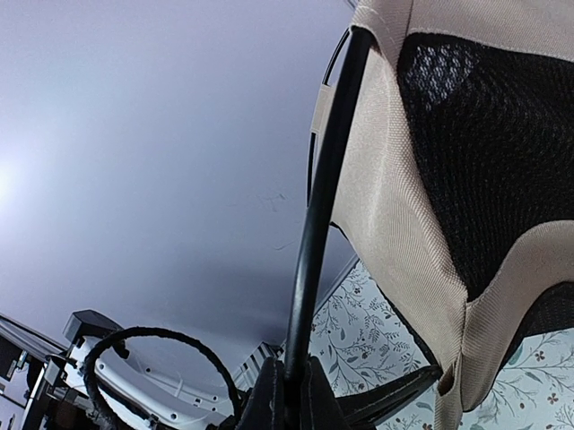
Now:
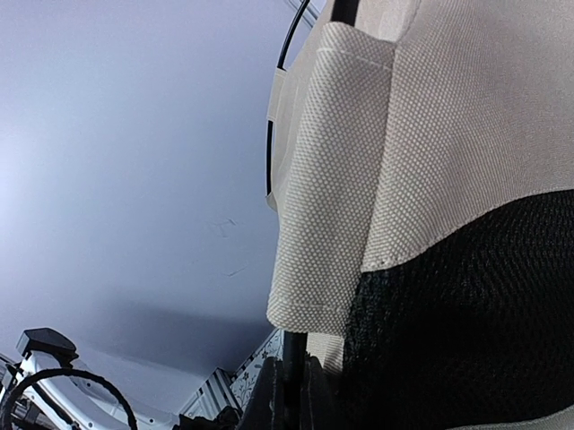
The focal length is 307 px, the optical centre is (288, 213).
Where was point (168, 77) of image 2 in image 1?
[218, 55]
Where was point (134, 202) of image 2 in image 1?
[186, 178]
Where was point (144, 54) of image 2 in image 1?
[193, 32]
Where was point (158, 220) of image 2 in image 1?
[210, 195]
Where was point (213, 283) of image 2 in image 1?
[262, 257]
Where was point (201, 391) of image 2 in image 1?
[245, 365]
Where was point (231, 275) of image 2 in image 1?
[280, 249]
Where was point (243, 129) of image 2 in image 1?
[293, 106]
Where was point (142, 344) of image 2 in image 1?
[189, 319]
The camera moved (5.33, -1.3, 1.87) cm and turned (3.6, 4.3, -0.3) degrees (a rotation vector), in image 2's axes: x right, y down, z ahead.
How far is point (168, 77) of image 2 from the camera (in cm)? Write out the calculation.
Match in image 1: (218, 55)
Lens distortion: too large to triangulate
Depth by eye ≈ 49.4 cm
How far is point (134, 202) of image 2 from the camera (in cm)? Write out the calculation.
Match in image 1: (186, 178)
Lens distortion: too large to triangulate
Depth by eye ≈ 51.5 cm
